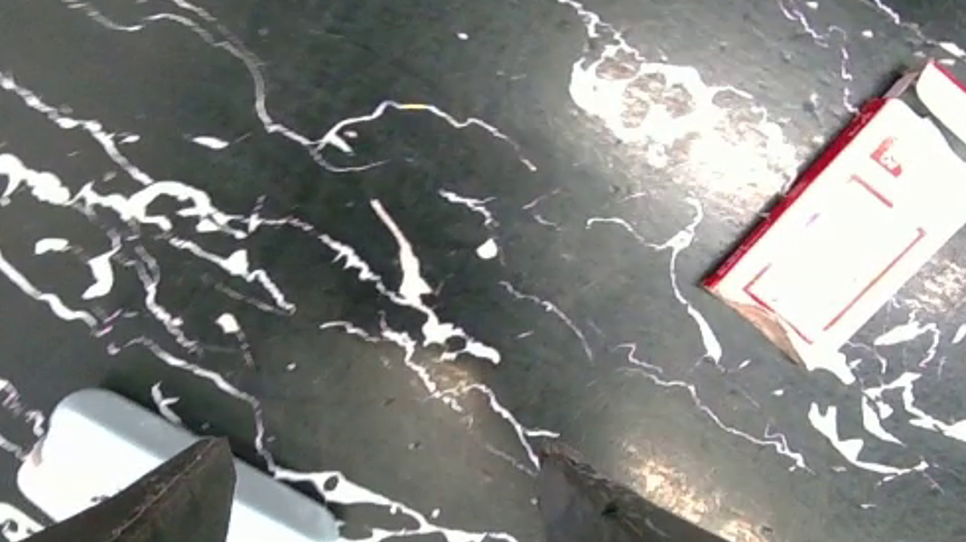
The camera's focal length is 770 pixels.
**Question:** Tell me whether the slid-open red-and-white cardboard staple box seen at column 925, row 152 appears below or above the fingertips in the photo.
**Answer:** above

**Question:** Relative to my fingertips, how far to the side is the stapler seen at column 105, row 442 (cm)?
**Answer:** left 9.1 centimetres

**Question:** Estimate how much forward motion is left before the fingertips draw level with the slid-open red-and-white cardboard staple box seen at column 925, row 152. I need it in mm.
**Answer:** about 94 millimetres

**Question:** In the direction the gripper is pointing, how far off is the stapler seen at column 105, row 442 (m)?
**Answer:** about 0.057 metres

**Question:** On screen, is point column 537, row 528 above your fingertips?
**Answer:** no

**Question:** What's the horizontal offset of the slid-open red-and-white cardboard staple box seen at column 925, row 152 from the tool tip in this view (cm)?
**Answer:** right 14.6 centimetres

